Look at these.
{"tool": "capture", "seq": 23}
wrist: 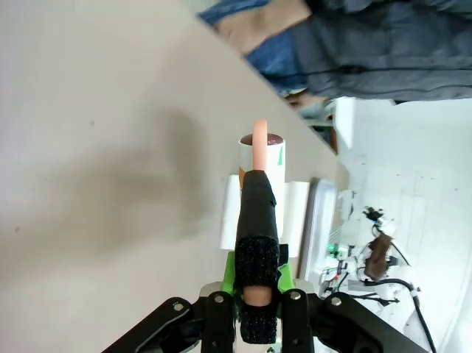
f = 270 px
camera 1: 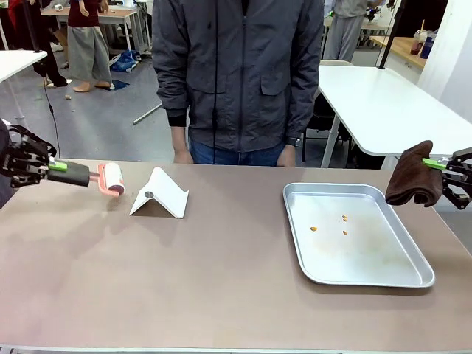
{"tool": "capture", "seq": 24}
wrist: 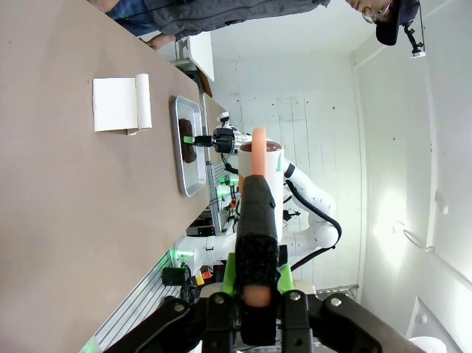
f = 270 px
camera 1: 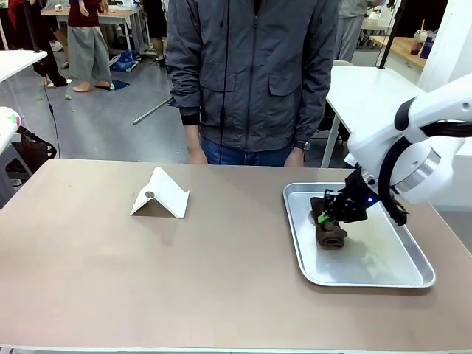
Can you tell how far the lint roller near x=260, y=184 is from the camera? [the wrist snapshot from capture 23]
Around 16 centimeters
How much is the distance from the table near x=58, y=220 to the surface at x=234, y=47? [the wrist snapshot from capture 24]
Around 361 centimeters
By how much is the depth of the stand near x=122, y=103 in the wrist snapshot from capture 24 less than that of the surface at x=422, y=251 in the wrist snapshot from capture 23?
246 centimeters
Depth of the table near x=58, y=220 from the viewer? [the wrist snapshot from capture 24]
Around 33 centimeters
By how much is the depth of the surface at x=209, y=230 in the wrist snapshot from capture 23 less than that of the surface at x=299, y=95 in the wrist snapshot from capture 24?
337 centimeters
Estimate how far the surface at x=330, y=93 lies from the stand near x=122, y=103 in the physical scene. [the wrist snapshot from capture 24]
Around 373 centimeters
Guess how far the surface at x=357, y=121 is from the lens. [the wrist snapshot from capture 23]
Around 352 centimeters
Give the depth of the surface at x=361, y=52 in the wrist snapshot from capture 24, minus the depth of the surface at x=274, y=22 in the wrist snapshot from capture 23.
267 centimeters
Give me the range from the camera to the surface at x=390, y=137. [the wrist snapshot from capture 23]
Around 325 centimeters
